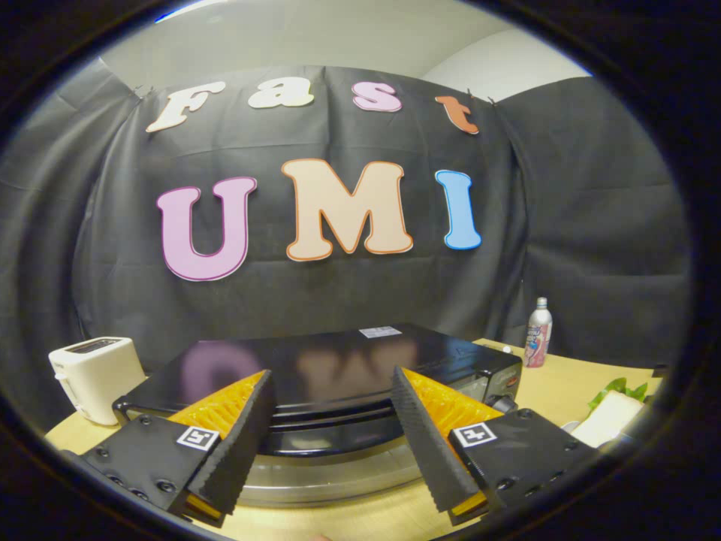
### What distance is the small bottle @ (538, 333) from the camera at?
45.5 cm

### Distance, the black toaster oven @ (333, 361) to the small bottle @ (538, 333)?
51.4 cm

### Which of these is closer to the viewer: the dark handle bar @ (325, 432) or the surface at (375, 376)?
the dark handle bar @ (325, 432)

